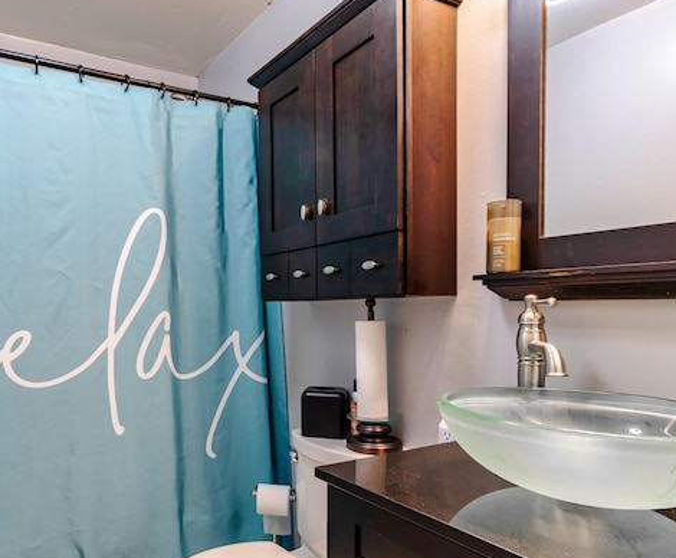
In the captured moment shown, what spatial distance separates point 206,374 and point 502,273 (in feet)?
3.61

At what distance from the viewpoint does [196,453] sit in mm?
1726

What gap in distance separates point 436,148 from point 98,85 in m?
1.08

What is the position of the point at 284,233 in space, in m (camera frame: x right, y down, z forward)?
(-0.16, -0.13, 1.57)

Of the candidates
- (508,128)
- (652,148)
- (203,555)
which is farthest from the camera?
(203,555)

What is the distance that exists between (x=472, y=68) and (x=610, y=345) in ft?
2.28

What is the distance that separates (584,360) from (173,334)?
1.24 m

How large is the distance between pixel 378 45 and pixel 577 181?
0.53 metres

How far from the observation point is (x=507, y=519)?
2.14 ft

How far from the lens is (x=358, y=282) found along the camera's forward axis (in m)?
1.26

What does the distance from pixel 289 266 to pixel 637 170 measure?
3.00ft

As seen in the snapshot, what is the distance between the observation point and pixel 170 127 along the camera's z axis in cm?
176

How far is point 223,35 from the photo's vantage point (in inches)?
91.3

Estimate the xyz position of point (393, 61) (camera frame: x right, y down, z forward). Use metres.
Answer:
(0.12, -0.47, 1.18)

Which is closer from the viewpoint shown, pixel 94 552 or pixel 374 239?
pixel 374 239

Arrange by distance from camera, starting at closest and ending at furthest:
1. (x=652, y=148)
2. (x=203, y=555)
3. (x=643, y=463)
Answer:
(x=643, y=463)
(x=652, y=148)
(x=203, y=555)

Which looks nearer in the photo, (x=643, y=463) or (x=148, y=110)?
(x=643, y=463)

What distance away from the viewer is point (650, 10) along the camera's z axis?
95cm

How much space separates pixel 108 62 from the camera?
98.3 inches

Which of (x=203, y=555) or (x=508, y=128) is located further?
(x=203, y=555)

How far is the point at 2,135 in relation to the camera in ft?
4.90

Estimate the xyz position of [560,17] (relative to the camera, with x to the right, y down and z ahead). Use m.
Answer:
(0.44, -0.51, 1.09)

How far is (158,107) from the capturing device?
5.68ft
